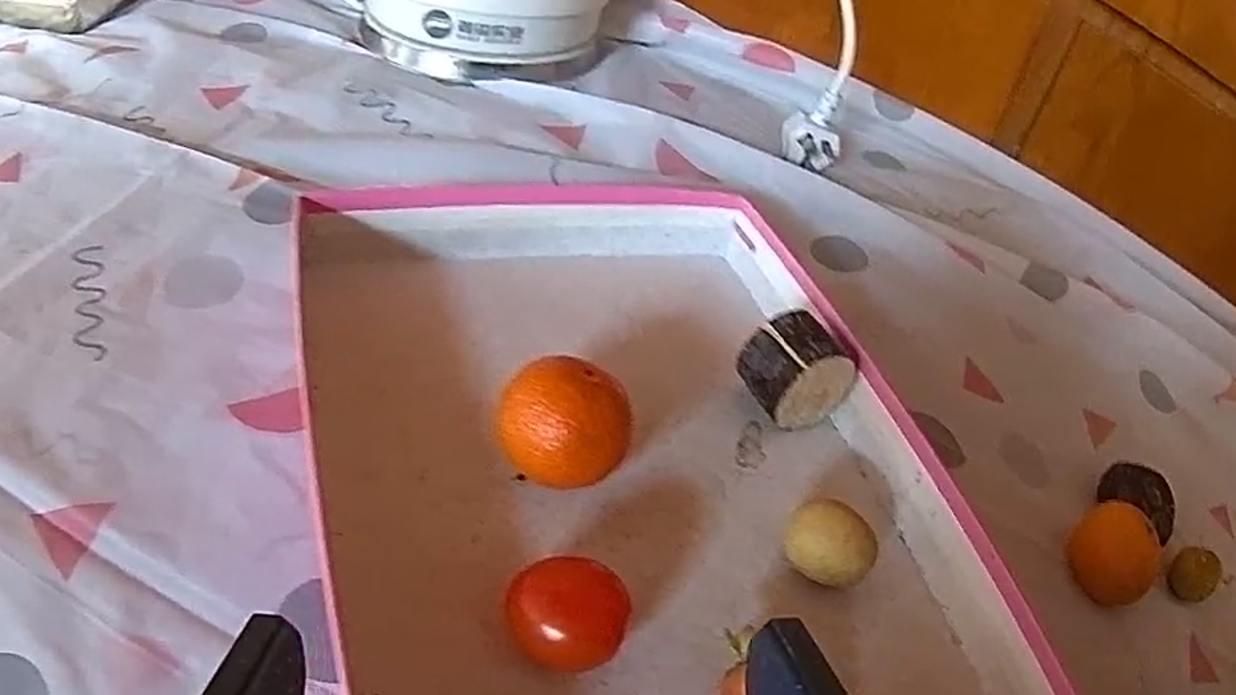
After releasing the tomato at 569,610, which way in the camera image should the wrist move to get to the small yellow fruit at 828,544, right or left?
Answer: right
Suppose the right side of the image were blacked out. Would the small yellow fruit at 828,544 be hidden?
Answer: yes
